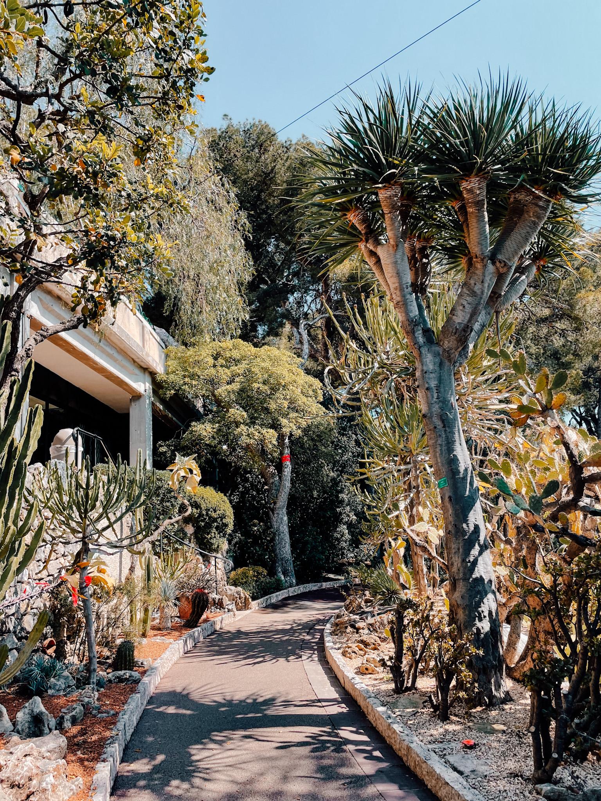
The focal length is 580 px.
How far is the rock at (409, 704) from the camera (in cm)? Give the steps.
Edges: (393, 713), (423, 696)
Real size: about 33.3 cm
Apparent size = sqrt((423 - 393)^2 + (713 - 696)^2) = 34 px
Depth = focal length * real size / apparent size = 580 * 33.3 / 34 = 568.1 cm
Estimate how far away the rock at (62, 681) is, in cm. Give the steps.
Edges: (47, 693), (73, 678)
Real size: about 30.8 cm
Apparent size = sqrt((73 - 47)^2 + (693 - 678)^2) = 30 px
Depth = focal length * real size / apparent size = 580 * 30.8 / 30 = 595.5 cm
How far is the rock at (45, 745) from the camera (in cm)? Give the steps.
Edges: (23, 742), (67, 742)
Real size: about 32.5 cm
Apparent size = 67 - 23 = 44 px
Depth = focal length * real size / apparent size = 580 * 32.5 / 44 = 428.4 cm
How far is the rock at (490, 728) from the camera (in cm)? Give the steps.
Edges: (469, 727), (506, 729)
Real size: about 30.9 cm
Apparent size = sqrt((506 - 469)^2 + (729 - 727)^2) = 37 px
Depth = focal length * real size / apparent size = 580 * 30.9 / 37 = 484.4 cm
